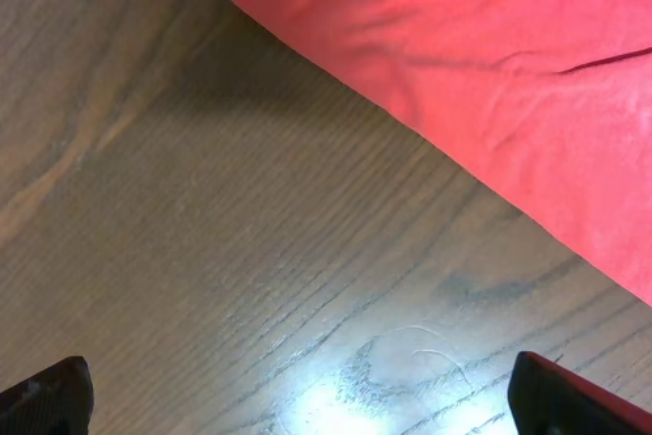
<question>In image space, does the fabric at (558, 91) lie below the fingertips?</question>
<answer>no</answer>
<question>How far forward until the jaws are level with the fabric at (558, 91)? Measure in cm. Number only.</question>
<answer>15.1</answer>
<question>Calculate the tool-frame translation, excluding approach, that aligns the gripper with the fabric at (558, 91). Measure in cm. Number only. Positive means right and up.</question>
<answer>[13.0, 4.9]</answer>
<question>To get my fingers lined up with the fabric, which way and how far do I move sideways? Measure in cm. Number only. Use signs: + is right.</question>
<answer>13.0</answer>
